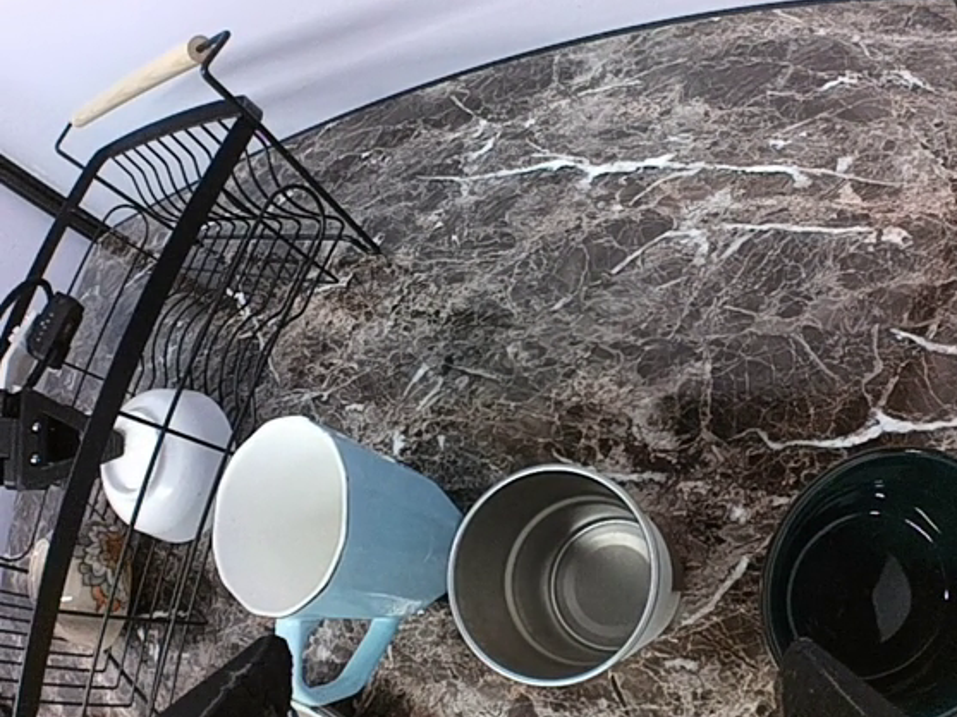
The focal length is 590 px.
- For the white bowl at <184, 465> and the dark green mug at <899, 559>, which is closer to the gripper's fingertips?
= dark green mug
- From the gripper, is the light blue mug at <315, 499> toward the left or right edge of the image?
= left
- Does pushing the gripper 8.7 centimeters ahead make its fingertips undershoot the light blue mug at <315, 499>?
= Yes.
